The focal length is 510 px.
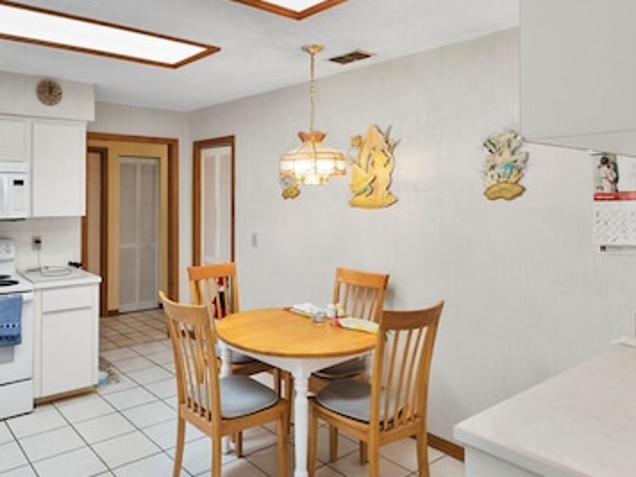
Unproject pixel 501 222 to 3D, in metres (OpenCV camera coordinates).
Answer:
(0.96, -0.11, 2.94)

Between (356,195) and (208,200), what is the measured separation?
2059 mm

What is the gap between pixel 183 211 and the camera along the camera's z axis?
528 cm

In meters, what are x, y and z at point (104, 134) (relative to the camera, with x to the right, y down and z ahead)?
(-2.10, -1.01, 4.60)

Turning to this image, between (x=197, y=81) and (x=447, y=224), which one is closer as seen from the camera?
(x=447, y=224)

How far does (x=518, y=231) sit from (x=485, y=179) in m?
0.33

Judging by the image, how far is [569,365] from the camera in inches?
108

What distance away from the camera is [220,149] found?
486 centimetres

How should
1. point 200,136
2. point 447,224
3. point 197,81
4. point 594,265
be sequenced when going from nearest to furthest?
point 594,265
point 447,224
point 197,81
point 200,136

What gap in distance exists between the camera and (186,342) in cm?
252

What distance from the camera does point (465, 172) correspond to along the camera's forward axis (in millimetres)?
3059

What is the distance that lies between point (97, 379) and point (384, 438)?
2.30 metres

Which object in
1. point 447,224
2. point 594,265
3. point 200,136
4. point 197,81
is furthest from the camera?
point 200,136

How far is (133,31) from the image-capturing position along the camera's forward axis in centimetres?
245

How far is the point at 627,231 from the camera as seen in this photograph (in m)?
2.53

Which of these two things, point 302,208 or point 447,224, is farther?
point 302,208

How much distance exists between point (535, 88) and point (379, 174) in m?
2.15

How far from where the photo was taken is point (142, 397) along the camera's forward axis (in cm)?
370

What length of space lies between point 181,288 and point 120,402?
72.8 inches

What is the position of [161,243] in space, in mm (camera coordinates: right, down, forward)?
(-1919, 59, 5956)

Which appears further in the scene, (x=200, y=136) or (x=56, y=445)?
(x=200, y=136)

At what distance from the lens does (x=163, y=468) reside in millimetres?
2800

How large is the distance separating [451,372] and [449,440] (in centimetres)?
39
